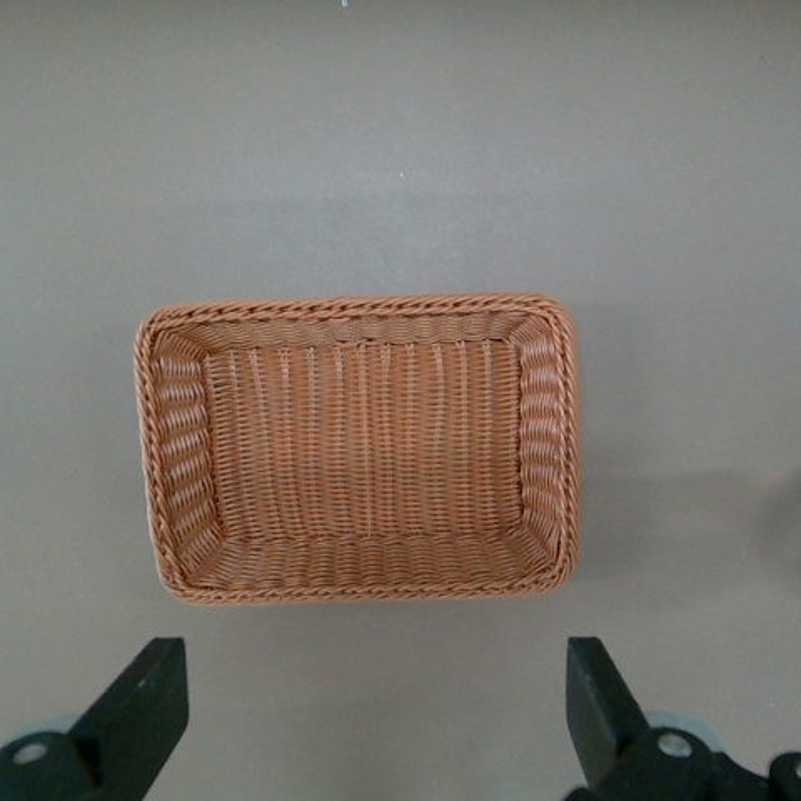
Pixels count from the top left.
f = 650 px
How far away along the pointing direction is the brown basket located at (356, 448) from the gripper fingertips? 15.7 inches
Does the brown basket located at (356, 448) lie left or right of the jaws? left
